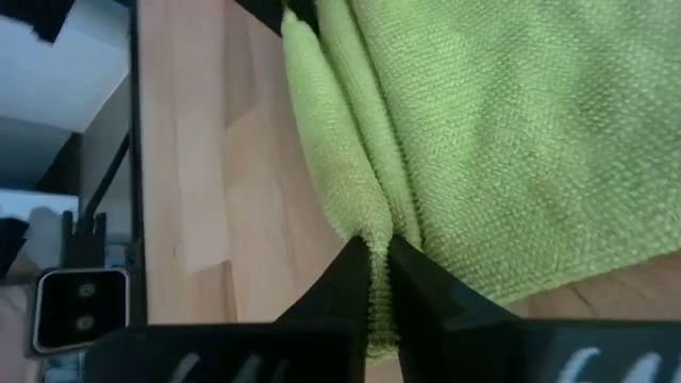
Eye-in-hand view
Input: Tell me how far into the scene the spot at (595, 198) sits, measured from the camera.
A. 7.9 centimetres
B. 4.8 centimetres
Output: A.
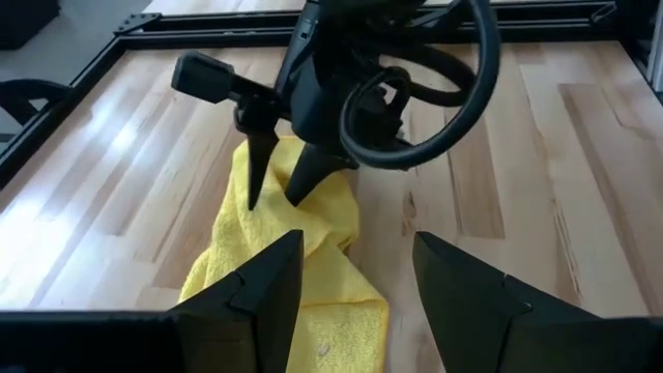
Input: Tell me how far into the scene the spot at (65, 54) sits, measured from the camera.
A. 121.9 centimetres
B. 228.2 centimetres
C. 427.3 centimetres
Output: B.
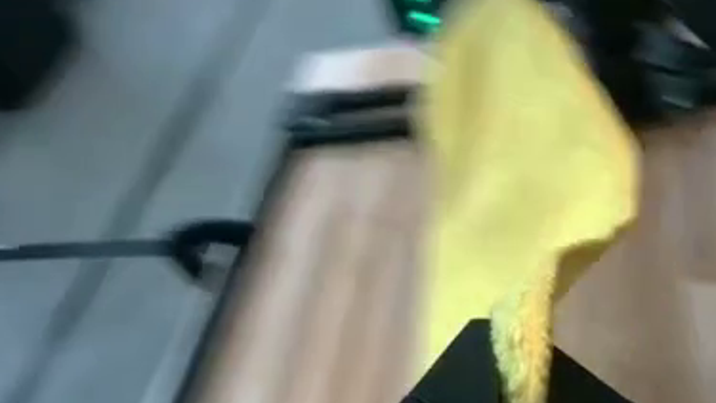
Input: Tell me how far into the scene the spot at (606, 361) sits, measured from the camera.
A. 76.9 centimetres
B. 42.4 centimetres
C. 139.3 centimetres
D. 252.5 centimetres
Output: B.
